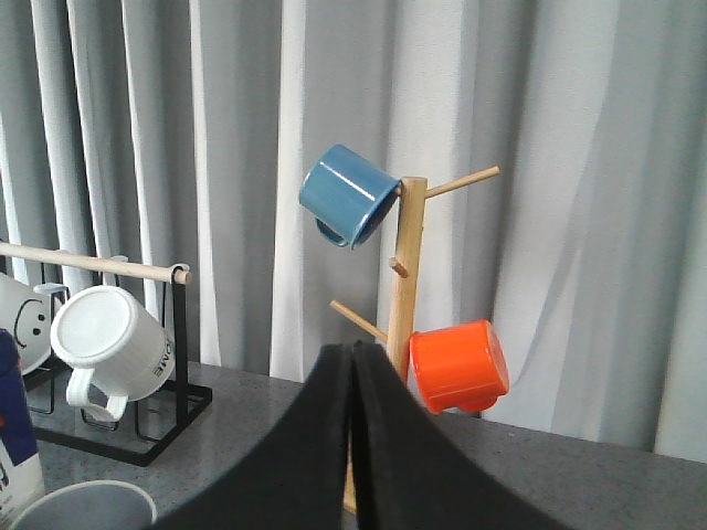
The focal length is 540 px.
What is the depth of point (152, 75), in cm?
65.2
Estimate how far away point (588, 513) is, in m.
0.495
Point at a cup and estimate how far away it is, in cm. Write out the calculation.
Position in the image: (349, 195)
Opposite edges: (307, 175), (381, 220)
Apparent size = √((381 - 307)² + (220 - 175)²) = 87 px
True size ≈ 7.6 cm
Depth = focal length × true size / apparent size = 540 × 7.6 / 87 = 47.2 cm
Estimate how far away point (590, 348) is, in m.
0.580
